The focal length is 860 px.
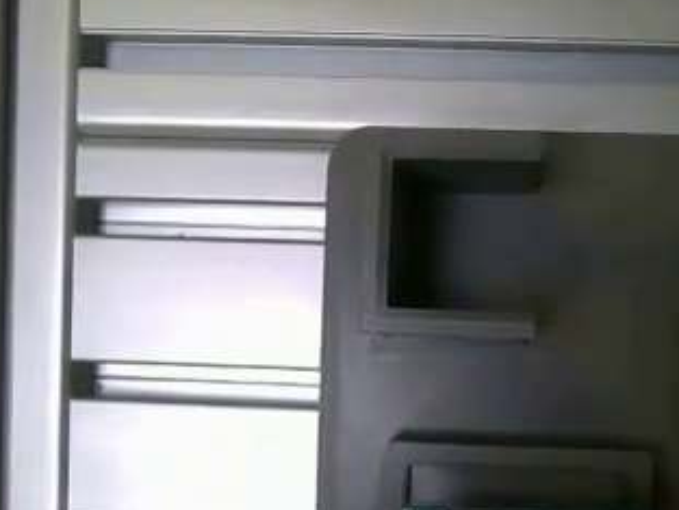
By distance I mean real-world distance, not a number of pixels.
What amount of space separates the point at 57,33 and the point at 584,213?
0.13 meters

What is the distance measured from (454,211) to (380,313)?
47 mm

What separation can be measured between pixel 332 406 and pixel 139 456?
0.168 feet

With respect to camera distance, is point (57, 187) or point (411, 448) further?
point (57, 187)

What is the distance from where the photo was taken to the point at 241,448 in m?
0.21

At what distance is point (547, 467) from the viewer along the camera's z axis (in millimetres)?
177

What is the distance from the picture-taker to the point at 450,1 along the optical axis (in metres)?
0.21

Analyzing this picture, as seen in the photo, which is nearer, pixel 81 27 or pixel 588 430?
pixel 588 430

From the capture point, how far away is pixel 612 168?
19.3 cm

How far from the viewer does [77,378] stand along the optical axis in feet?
0.71

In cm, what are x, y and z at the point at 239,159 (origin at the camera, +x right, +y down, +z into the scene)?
(-2.3, -2.2, 21.4)

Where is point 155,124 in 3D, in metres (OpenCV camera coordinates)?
(-0.043, -0.030, 0.218)

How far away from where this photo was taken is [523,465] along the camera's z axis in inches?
7.00

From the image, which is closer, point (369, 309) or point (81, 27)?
point (369, 309)

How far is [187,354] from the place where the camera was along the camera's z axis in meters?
0.21

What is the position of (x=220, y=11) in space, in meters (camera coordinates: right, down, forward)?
(-0.028, -0.057, 0.218)

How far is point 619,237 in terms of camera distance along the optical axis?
0.625ft

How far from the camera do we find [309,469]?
204 millimetres

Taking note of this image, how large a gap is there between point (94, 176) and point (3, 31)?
43mm

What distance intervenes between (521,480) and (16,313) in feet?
0.42

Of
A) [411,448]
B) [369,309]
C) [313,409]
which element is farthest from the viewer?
[313,409]

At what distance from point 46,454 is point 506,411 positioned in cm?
11.3

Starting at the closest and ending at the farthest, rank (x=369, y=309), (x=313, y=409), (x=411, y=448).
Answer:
(x=369, y=309)
(x=411, y=448)
(x=313, y=409)
